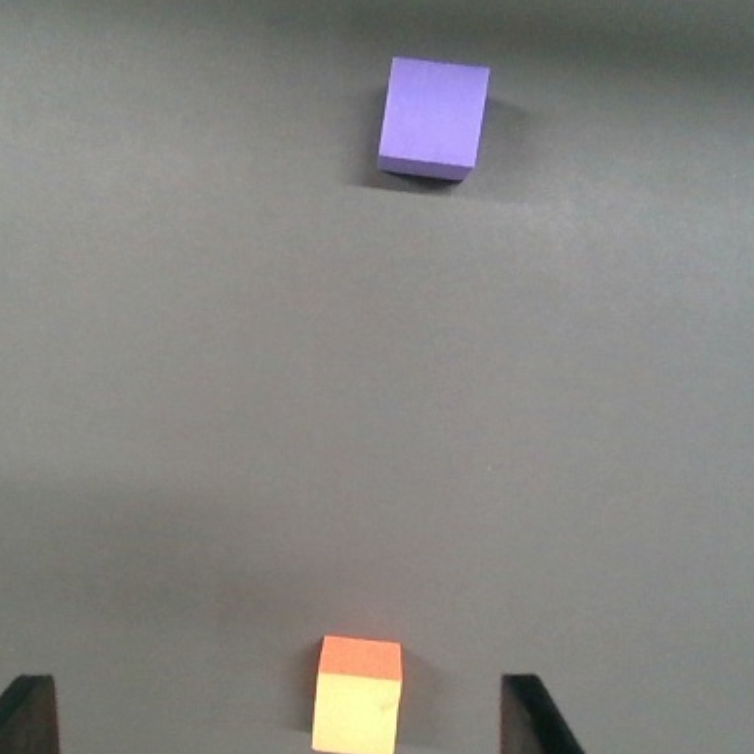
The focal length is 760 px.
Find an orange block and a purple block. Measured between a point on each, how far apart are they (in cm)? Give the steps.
Orange block: at (358, 698), depth ≈ 54.8 cm
Purple block: at (436, 118), depth ≈ 47.3 cm
Difference in the image plane ≈ 39.3 cm
Depth difference = 54.8 - 47.3 = 7.5 cm
Total distance = sqrt(difference in the image plane^2 + depth difference^2) = sqrt(39.3^2 + 7.5^2) = 40.0 cm
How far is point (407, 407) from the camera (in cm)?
56.2
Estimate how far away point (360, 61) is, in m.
0.523
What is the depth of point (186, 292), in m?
0.560
